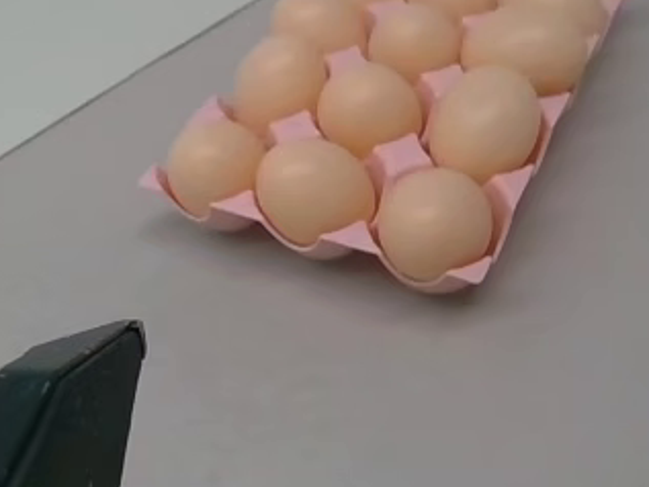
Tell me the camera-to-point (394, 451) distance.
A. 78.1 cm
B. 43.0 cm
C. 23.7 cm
C
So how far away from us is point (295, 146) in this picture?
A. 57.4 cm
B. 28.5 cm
B
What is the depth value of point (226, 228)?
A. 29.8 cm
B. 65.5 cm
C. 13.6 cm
A
